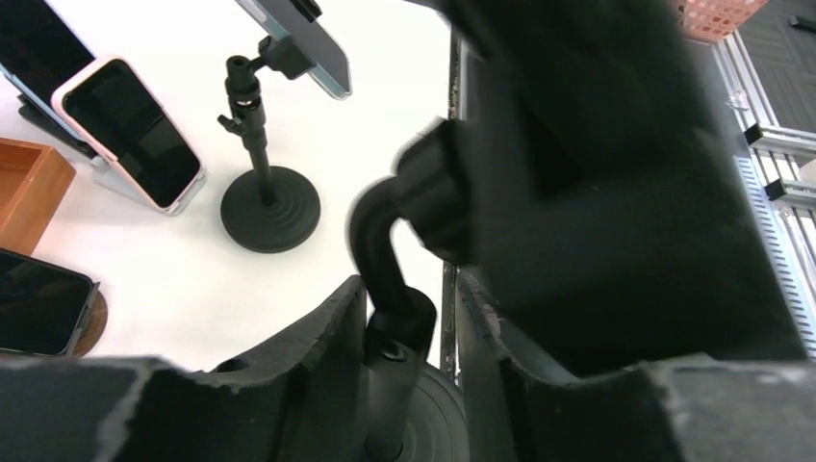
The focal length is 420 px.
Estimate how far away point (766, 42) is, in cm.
195.5
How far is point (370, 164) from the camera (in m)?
0.55
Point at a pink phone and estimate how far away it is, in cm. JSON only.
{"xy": [103, 101], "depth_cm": 36.0}
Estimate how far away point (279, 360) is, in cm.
7.7
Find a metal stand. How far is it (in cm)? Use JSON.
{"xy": [270, 204], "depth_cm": 47.8}
